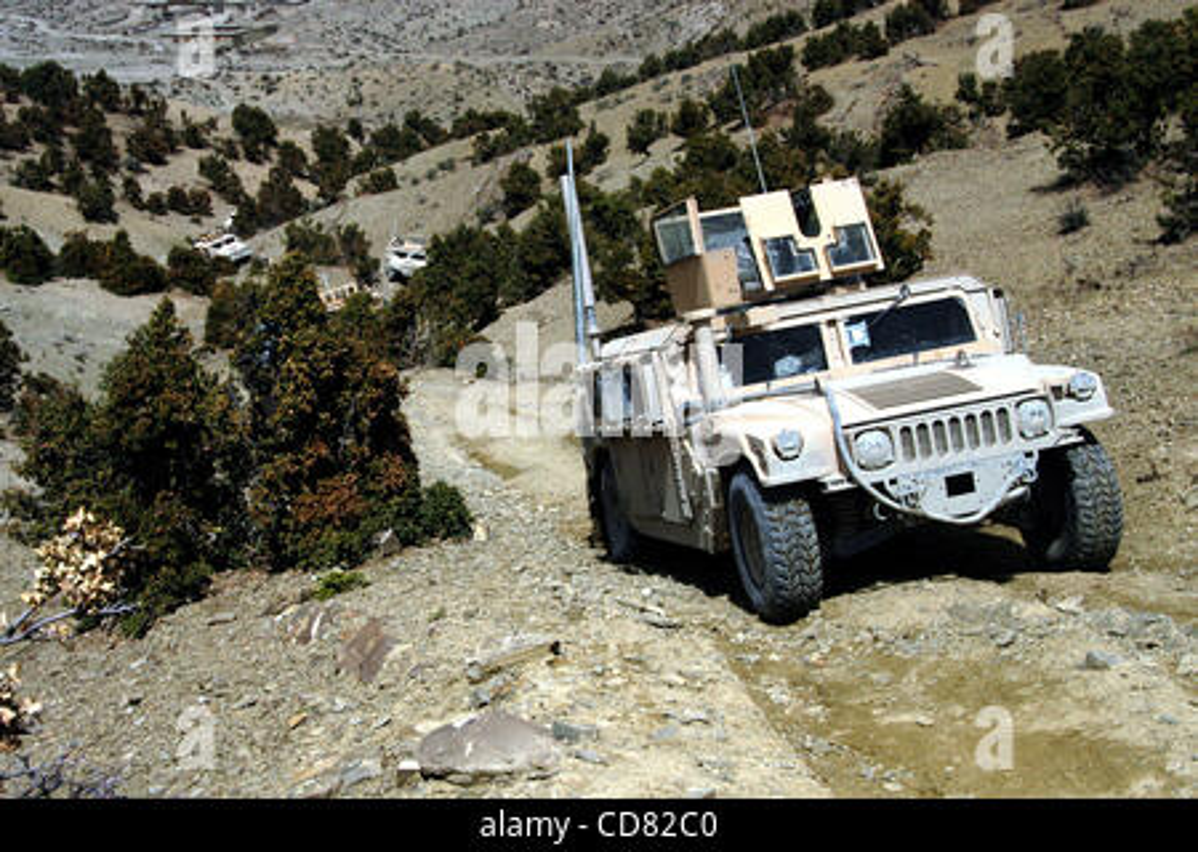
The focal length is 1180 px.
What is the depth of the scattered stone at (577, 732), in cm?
598.8
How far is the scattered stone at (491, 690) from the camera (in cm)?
712.1
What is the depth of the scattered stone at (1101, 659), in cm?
644.5
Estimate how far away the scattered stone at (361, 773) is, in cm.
600.6
